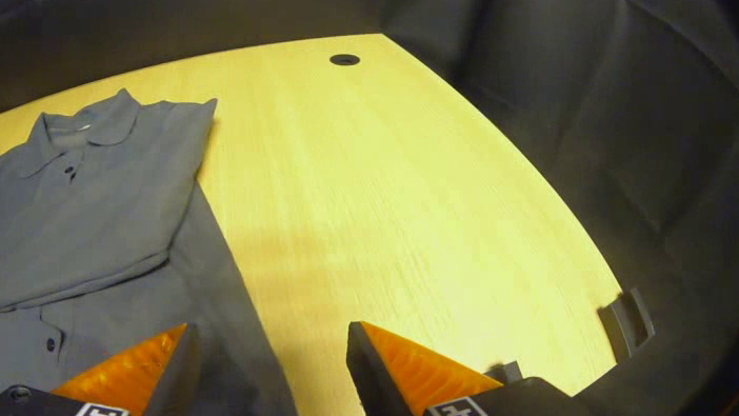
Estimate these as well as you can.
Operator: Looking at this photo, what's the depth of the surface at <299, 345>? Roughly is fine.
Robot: The range from the camera to the surface at <299, 345> is 23 cm.
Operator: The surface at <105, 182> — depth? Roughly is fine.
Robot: Relative to the camera, the surface at <105, 182> sits at a depth of 30 cm.
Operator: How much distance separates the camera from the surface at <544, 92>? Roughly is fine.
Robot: The surface at <544, 92> sits 57 cm from the camera.
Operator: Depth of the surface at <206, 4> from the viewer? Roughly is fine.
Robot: The range from the camera to the surface at <206, 4> is 44 cm.
